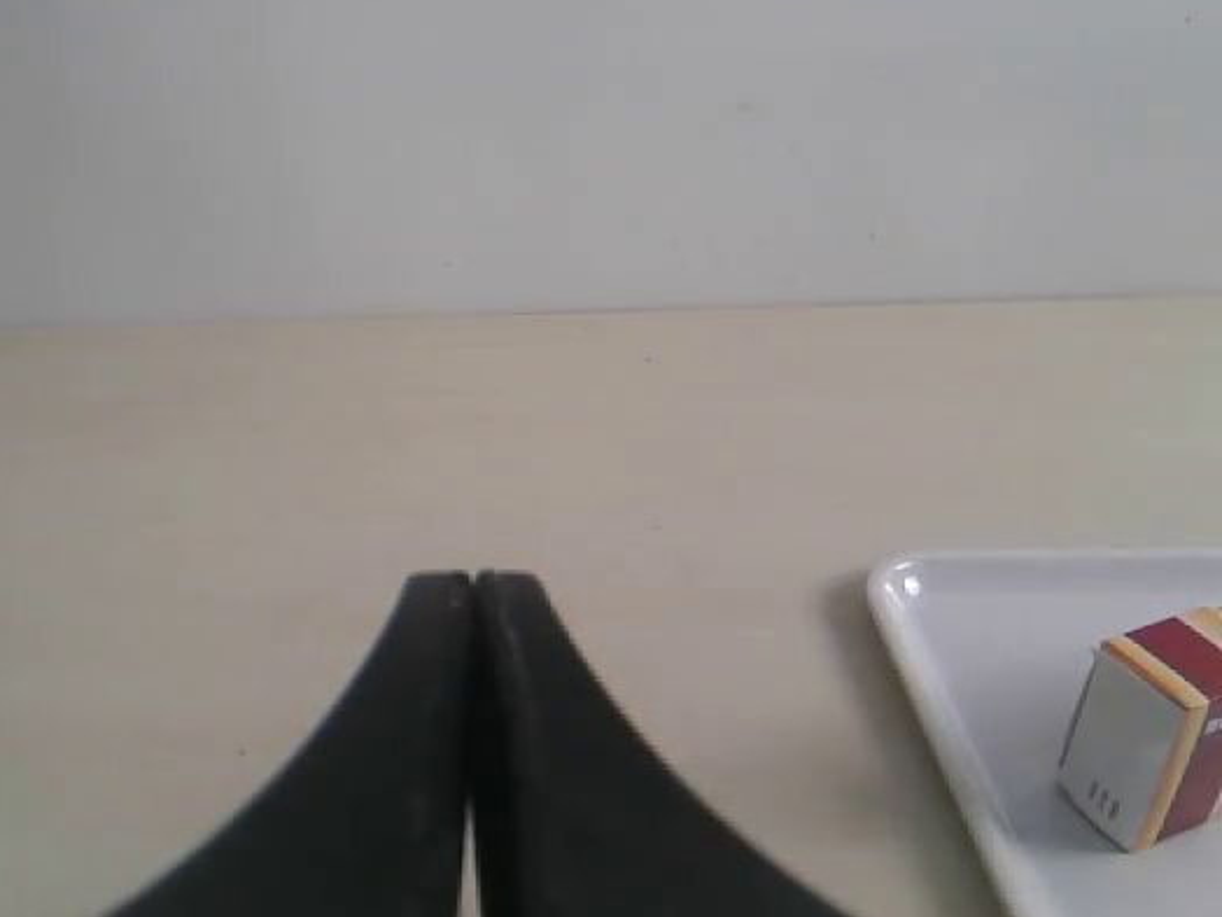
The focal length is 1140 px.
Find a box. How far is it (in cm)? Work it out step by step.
Location: (1150, 738)
Edges: (1140, 628), (1140, 850)
Size in the image = 850 - 628 = 222 px
True size: about 6.3 cm
Depth = focal length * true size / size in the image = 1140 * 6.3 / 222 = 32.4 cm
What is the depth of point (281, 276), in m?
0.696
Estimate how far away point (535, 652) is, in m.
0.097
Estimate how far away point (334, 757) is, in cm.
8.0
